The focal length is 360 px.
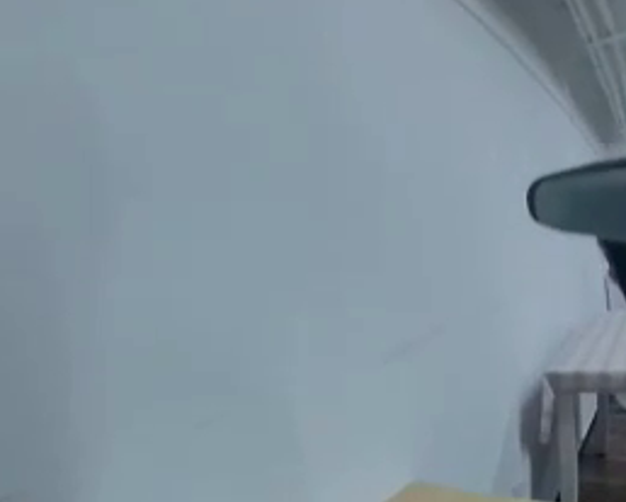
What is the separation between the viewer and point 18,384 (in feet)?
0.914

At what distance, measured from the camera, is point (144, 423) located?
0.344 m

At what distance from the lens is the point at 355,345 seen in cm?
57.8

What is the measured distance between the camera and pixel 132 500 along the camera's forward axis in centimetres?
30.5

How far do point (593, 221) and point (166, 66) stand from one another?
0.521 meters

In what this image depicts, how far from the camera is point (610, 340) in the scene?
3.633 feet

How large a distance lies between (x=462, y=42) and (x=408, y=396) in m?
1.288

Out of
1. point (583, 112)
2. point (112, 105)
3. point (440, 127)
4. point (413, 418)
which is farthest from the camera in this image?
point (583, 112)

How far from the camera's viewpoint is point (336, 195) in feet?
2.088

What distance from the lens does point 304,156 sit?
609mm

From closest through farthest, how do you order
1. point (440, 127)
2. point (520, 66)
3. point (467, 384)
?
point (467, 384) → point (440, 127) → point (520, 66)

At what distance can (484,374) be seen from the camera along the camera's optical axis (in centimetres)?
85.1

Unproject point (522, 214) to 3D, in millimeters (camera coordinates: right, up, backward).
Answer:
(763, 163, -1284)

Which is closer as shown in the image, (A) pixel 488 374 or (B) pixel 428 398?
(B) pixel 428 398

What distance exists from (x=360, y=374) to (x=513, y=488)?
2.637 feet

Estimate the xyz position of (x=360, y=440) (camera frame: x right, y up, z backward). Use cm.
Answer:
(7.9, -30.2, -53.4)

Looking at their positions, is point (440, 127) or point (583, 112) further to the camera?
point (583, 112)

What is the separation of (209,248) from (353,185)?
31.2cm

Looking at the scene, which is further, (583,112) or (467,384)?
(583,112)

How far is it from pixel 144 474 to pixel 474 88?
141.7 centimetres

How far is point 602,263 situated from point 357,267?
121.52 inches

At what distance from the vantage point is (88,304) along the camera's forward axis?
0.347m

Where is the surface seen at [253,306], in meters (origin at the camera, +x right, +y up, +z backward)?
(-0.078, -0.071, -0.475)
